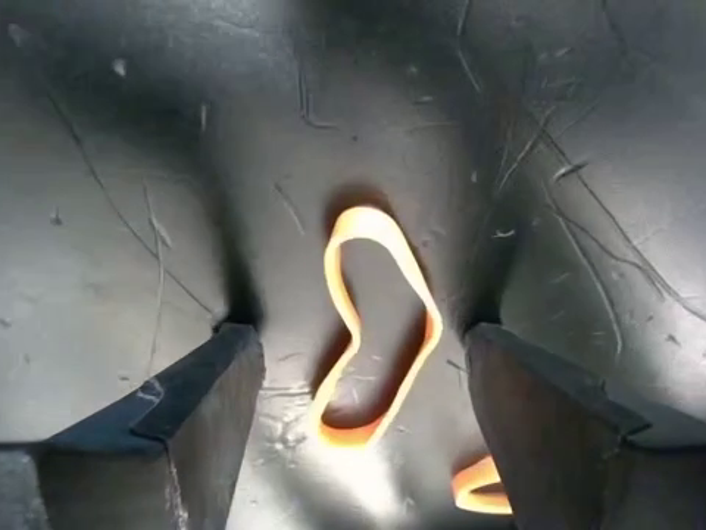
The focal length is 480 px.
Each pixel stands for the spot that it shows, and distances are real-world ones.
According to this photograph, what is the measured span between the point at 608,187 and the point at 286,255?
0.061 m

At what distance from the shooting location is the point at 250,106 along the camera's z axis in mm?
77

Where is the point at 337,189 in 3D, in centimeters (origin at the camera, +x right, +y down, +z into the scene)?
(-0.3, -1.4, 8.7)

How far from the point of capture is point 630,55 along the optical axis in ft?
0.248

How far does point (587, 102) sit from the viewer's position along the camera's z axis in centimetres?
8.0

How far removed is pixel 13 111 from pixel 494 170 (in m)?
0.081

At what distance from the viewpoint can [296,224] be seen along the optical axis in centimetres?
9.1

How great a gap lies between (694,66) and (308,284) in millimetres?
75

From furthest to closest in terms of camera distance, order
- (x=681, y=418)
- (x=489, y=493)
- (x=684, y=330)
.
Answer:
(x=489, y=493)
(x=684, y=330)
(x=681, y=418)

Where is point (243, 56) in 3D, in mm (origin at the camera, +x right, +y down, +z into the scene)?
(-17, -32, 72)

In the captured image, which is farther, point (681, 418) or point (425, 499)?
point (425, 499)

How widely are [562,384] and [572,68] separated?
4.9 centimetres

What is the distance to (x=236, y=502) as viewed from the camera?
0.138 m

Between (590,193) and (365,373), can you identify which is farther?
(365,373)

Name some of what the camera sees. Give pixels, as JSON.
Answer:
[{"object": "orange rubber band", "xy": [372, 331]}]

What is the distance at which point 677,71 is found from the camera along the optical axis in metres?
0.078

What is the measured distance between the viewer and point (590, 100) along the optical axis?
8.0 centimetres

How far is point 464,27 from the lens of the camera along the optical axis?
0.236ft
